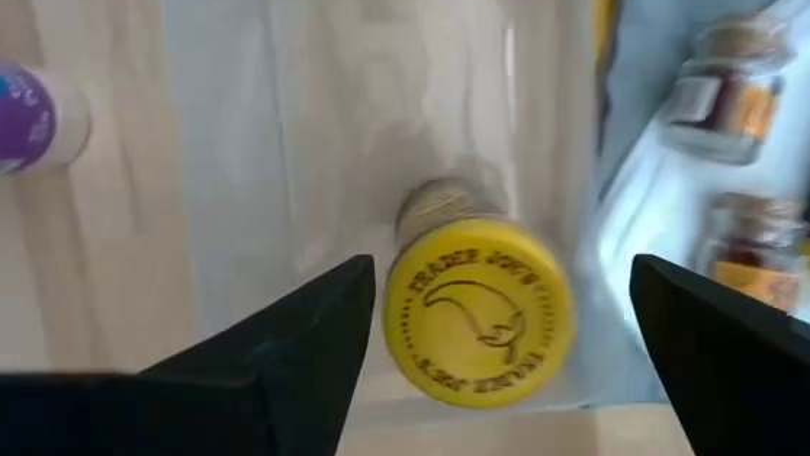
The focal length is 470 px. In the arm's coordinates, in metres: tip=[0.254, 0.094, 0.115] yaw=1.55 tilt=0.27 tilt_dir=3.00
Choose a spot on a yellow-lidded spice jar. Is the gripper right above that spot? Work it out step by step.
Yellow-lidded spice jar: pixel (479, 311)
Where the gripper would land: (504, 273)
Gap right in the image ≈ -0.007 m
Gap up in the image ≈ -0.009 m
Image right, in the arm's axes = (cos(yaw), sin(yaw)) = (cos(1.55), sin(1.55)) = (0.021, 1.000)
Image up, in the arm's axes = (-sin(yaw), cos(yaw)) = (-1.000, 0.021)
Move = gap right * image right + gap up * image up = -0.007 * (0.021, 1.000) + (-0.009) * (-1.000, 0.021) = (0.009, -0.007) m
New position = tip + move = (0.254, 0.094) + (0.009, -0.007) = (0.263, 0.087) m
Distance to move = sqrt(0.009^2 + (-0.007)^2) = 0.011 m
Lined up (within 0.02 m)? 0.011 < 0.02, so yes
